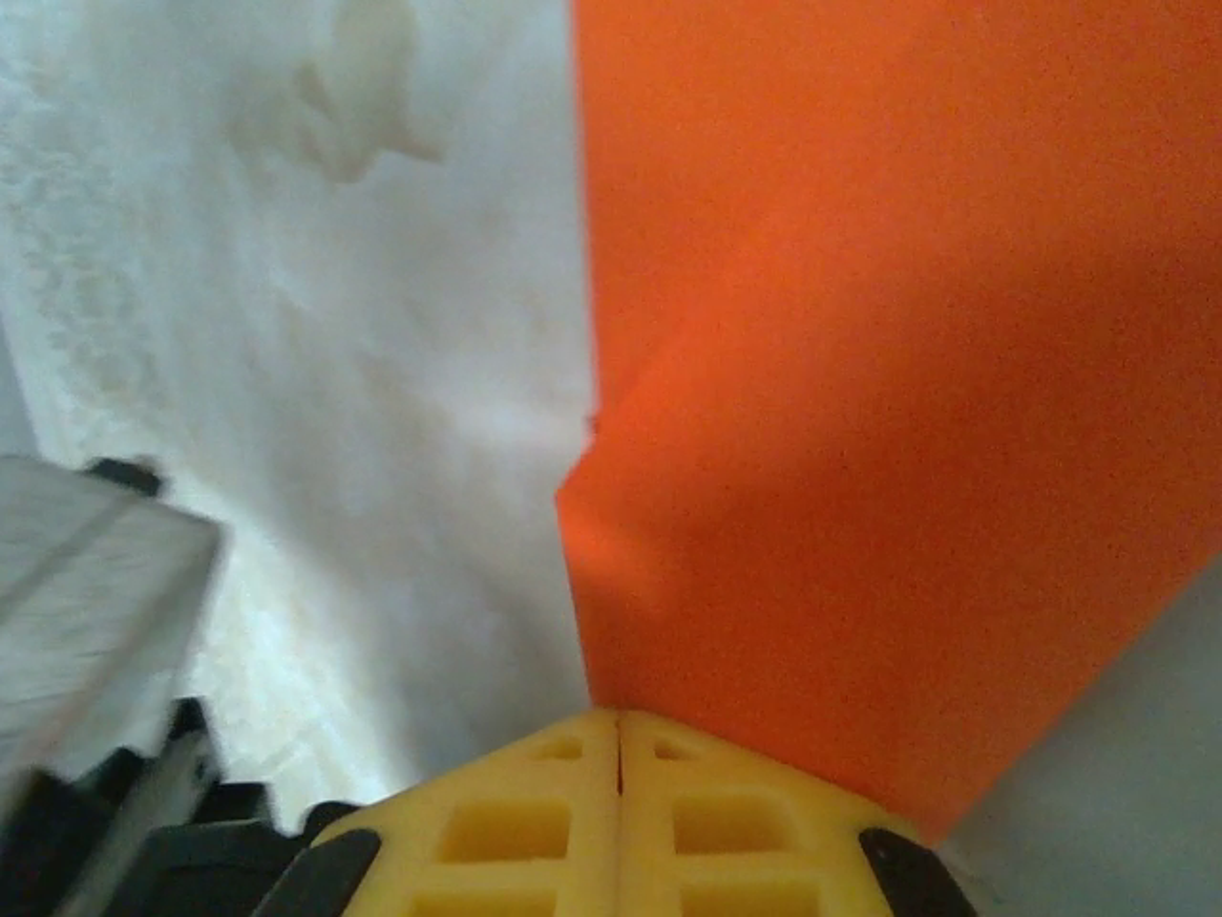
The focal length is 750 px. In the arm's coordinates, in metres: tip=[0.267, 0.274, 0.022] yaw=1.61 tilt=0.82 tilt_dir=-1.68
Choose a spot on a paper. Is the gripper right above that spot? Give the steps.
Paper: at (879, 383)
Going straight down, the gripper lands at: (680, 708)
Offset right in the picture ≈ 0.028 m
Offset up in the picture ≈ 0.051 m
Picture right, in the arm's axes = (cos(yaw), sin(yaw)) = (cos(1.61), sin(1.61)) = (-0.039, 0.999)
Picture up, in the arm's axes = (-sin(yaw), cos(yaw)) = (-0.999, -0.039)
Move = offset right × picture right + offset up × picture up = 0.028 × (-0.039, 0.999) + 0.051 × (-0.999, -0.039) = (-0.052, 0.026) m
Target = tip + move = (0.267, 0.274) + (-0.052, 0.026) = (0.215, 0.300) m
Length of the move = √((-0.052)² + 0.026²) = 0.058 m
Lined up (within 0.02 m)? 0.058 ≥ 0.02, so no
